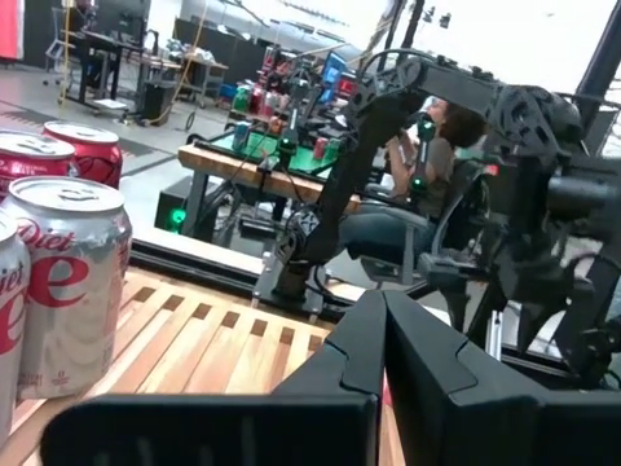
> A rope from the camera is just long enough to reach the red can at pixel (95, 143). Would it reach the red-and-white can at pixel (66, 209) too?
Yes
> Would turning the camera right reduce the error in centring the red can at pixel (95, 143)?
No
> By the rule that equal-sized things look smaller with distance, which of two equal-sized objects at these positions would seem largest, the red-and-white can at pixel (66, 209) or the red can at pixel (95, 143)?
The red-and-white can
